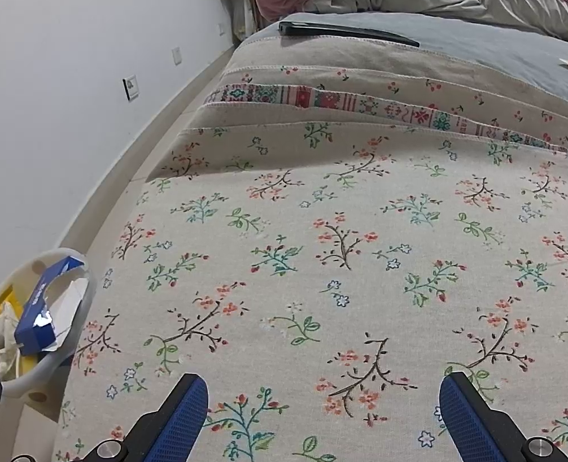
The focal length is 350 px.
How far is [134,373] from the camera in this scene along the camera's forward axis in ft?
0.68

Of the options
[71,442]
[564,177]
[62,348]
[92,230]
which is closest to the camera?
[71,442]

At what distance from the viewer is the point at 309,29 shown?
0.34 meters

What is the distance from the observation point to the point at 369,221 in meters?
0.28

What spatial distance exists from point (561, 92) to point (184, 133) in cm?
45.6

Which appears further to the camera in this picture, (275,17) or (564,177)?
(275,17)

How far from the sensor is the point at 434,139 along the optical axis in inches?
13.28

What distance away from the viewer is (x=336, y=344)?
202 mm

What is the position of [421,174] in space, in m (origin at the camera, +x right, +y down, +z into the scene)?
(0.134, -0.059, 0.323)

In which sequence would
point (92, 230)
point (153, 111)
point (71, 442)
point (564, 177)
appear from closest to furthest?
point (71, 442) < point (564, 177) < point (92, 230) < point (153, 111)

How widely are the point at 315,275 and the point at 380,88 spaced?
0.21 metres

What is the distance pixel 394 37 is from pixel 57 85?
2.874ft

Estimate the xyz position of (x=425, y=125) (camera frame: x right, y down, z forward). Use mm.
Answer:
(146, -117, 339)

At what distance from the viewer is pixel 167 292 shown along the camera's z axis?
257 millimetres

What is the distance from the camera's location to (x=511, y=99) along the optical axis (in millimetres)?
313

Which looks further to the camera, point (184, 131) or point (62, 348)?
point (184, 131)

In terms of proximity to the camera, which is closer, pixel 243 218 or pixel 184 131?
pixel 243 218

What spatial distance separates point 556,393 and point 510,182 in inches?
8.91

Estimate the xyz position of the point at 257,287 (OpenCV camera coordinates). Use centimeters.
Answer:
(-1.9, 4.0, 24.7)

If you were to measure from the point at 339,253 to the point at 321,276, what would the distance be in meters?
0.03

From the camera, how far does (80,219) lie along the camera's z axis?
33.85 inches

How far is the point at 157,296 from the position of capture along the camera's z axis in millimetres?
256

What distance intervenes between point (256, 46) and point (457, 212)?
284 mm
